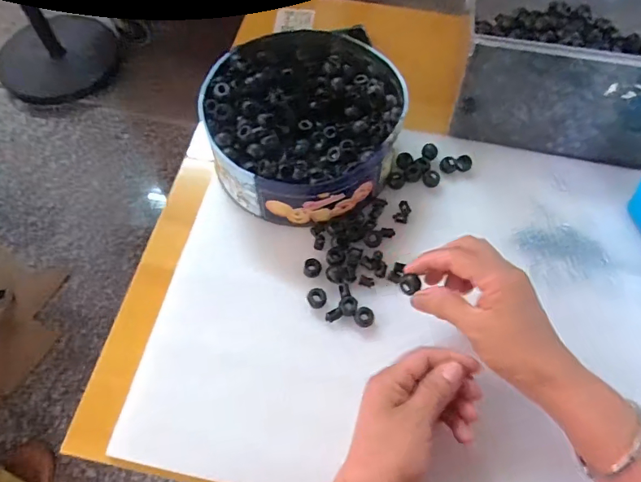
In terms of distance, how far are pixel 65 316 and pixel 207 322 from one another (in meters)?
0.683

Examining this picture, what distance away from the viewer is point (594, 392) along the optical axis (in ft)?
1.020

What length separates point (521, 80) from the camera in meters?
0.476

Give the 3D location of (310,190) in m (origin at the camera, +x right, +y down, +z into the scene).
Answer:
(-0.009, -0.043, 0.404)

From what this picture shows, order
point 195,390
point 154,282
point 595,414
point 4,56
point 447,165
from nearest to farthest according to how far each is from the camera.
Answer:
point 595,414 → point 195,390 → point 154,282 → point 447,165 → point 4,56

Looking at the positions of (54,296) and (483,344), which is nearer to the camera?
(483,344)

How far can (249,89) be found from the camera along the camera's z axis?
0.449m

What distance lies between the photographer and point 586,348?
0.421m

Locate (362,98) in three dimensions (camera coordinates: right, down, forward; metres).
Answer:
(0.043, -0.146, 0.484)

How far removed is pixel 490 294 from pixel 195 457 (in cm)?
25.3

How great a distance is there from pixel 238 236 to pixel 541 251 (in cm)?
28.9

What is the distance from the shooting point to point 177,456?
35.8 cm

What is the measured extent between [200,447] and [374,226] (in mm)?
243

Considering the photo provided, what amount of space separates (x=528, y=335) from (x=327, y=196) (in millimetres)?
195

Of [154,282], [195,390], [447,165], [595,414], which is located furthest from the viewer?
[447,165]

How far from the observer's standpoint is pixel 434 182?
1.570 feet

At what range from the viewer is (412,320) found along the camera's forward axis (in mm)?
405

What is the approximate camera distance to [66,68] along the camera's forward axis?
50.74 inches

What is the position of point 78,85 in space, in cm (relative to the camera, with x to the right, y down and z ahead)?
(-68.3, -43.9, 132.3)

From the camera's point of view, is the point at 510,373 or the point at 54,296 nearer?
the point at 510,373

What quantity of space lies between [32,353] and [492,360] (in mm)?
911

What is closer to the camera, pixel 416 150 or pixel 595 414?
pixel 595 414

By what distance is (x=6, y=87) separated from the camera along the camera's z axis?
4.104ft
